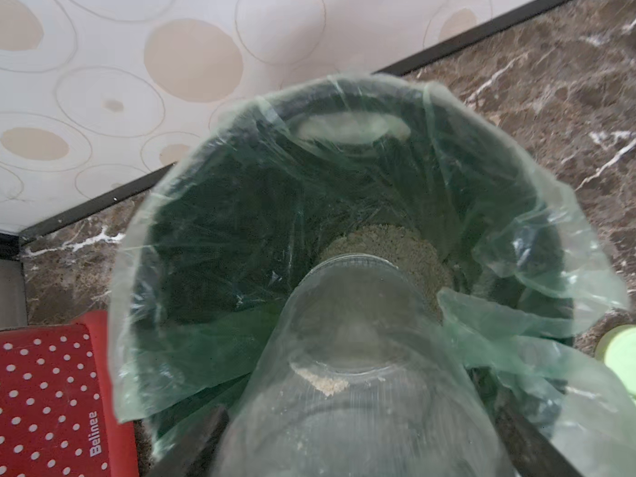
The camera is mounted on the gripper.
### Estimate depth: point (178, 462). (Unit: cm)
Approx. 7.1 centimeters

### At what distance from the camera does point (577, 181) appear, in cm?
Approx. 32.8 centimeters

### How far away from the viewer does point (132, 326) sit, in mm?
Approx. 154 millimeters

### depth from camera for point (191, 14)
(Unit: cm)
Approx. 34.1 centimeters

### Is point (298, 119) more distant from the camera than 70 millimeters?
Yes

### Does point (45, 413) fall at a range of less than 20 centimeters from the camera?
No

